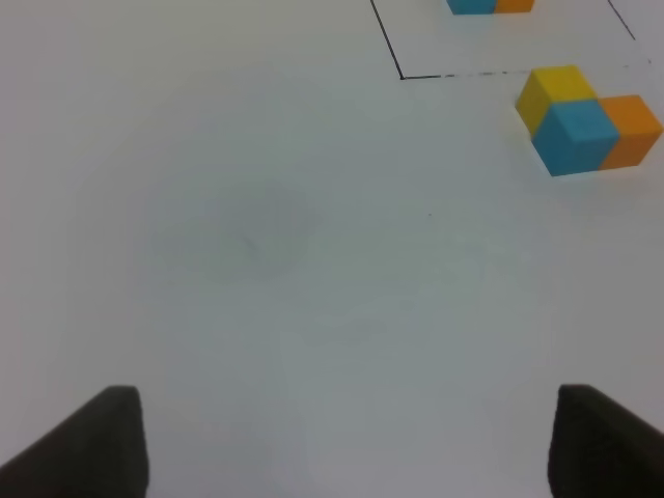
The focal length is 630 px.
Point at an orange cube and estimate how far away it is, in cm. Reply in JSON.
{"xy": [639, 129], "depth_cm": 46.0}
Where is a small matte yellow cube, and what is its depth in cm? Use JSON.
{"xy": [550, 85], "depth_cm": 48.5}
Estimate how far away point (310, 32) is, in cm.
55.0
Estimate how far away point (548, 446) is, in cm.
35.5
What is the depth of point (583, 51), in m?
0.579
